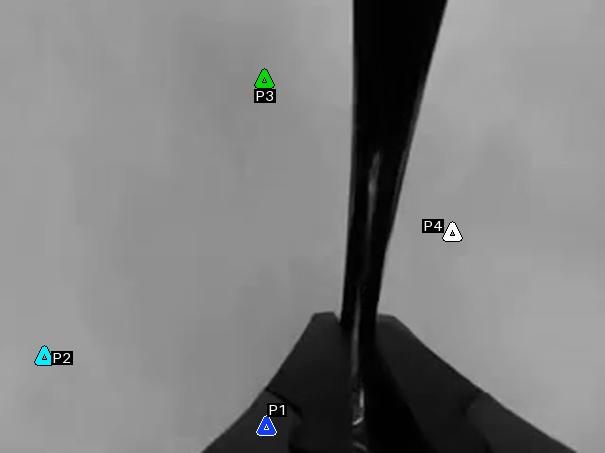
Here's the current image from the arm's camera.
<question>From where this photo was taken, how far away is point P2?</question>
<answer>6.6 in</answer>
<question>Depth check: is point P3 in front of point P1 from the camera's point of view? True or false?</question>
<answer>false</answer>
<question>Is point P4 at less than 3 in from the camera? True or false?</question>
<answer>false</answer>
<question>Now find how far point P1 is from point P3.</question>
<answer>4.1 in</answer>
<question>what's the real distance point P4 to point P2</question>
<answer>4.6 in</answer>
